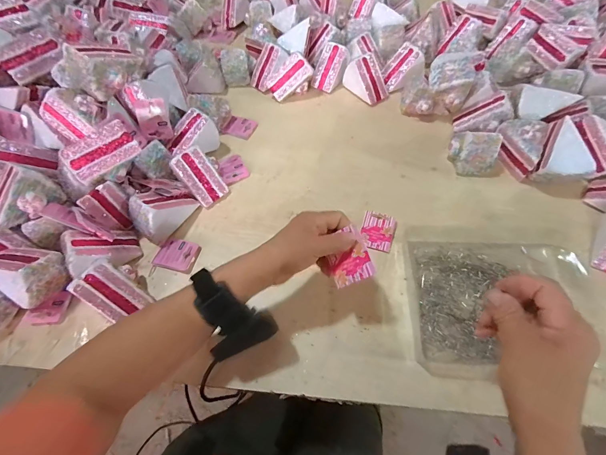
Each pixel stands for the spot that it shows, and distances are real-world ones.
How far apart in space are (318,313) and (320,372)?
0.069 metres

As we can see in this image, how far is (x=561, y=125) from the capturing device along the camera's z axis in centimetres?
45.7

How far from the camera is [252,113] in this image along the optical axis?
1.971ft

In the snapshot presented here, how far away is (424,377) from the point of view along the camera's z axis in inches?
14.20

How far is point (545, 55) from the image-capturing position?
23.48 inches

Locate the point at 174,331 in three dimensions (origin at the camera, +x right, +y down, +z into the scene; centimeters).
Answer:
(-12.3, 10.0, 29.6)

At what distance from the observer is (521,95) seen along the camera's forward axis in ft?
1.677

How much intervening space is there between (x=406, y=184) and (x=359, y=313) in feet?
0.750

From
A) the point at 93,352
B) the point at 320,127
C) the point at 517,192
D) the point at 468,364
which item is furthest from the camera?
the point at 320,127

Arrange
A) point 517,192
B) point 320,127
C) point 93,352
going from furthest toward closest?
point 320,127 → point 517,192 → point 93,352

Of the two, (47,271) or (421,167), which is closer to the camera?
(47,271)

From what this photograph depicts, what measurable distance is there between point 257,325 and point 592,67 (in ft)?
2.353

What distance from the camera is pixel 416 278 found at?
419mm

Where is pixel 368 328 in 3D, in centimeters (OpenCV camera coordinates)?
(8.2, 12.7, 38.9)

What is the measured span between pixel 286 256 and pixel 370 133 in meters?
0.353

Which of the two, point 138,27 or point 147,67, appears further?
point 138,27

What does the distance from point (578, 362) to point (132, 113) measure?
1.855 feet

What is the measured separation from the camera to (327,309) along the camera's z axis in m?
0.403

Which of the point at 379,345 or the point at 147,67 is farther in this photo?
the point at 147,67

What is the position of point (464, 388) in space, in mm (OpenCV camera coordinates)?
(185, 183, 353)

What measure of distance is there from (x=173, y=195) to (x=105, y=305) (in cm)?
16.8

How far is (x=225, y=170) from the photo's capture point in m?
0.514

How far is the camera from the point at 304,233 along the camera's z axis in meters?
0.318
